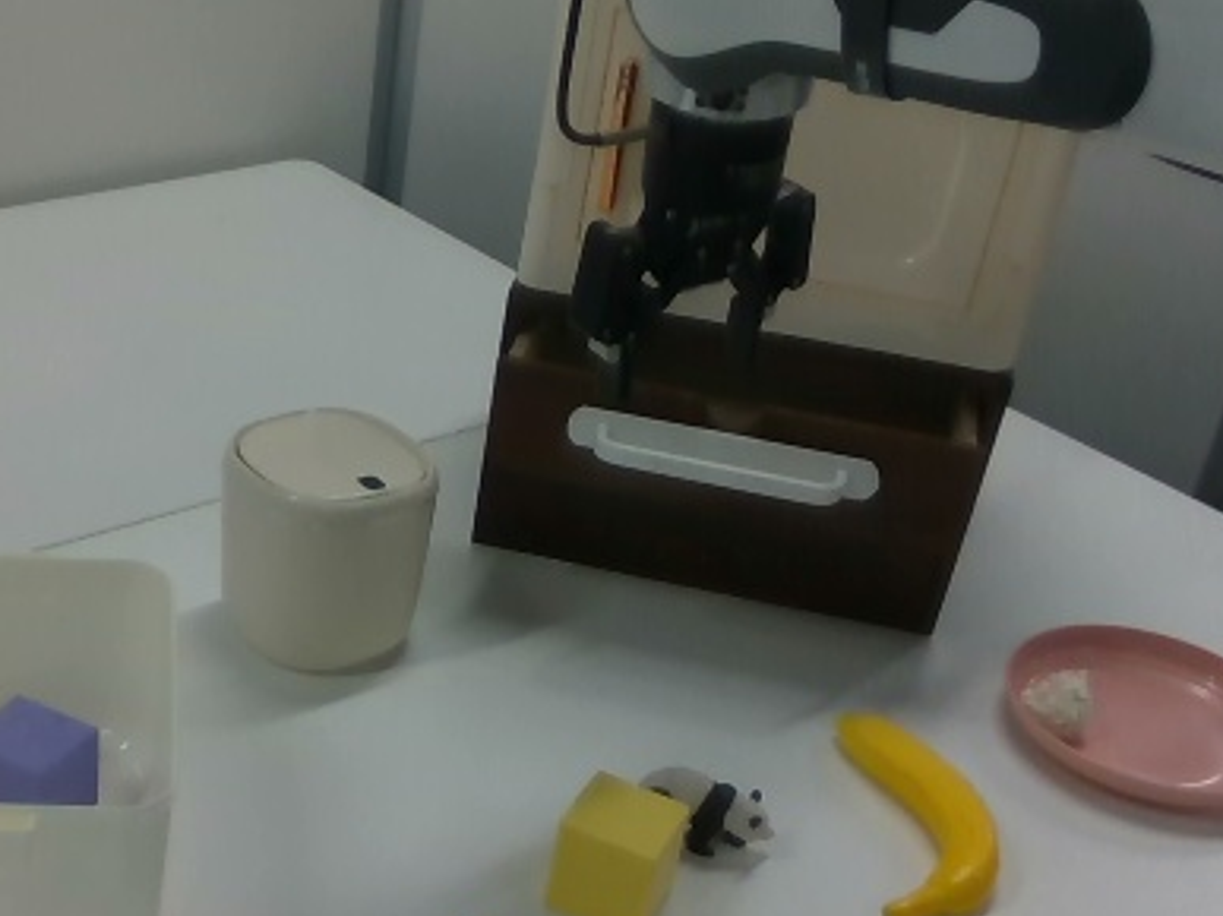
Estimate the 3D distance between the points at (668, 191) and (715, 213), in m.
0.03
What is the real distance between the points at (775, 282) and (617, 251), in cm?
13.3
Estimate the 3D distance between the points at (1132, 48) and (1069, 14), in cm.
2.6
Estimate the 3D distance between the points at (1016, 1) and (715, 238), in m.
0.34
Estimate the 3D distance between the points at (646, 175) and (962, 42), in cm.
30.3
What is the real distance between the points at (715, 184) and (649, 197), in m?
0.04
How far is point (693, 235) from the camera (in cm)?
104.2
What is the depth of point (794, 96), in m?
0.98
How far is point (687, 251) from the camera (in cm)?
104.3
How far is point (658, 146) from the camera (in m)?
1.01
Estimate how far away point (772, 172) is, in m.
1.01
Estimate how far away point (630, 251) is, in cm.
102.4
